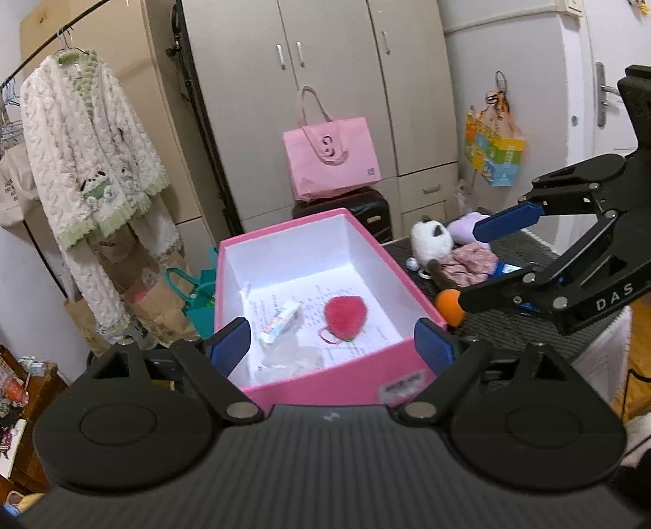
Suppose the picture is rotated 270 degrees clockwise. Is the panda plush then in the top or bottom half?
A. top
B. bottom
A

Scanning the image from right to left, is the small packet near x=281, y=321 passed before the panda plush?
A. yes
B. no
B

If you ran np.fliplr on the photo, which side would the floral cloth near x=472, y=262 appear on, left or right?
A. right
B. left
B

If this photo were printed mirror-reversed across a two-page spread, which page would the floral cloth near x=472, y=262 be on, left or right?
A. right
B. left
B

